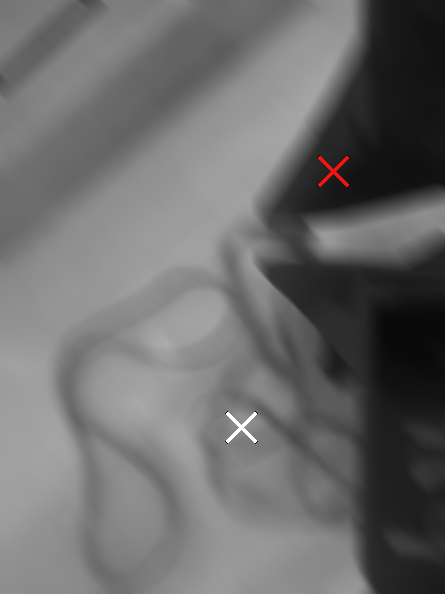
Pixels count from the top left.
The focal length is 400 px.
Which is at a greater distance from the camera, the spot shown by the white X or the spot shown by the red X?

The spot shown by the white X, it's more distant.

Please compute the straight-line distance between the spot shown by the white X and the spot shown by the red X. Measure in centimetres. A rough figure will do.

It's about 9cm.

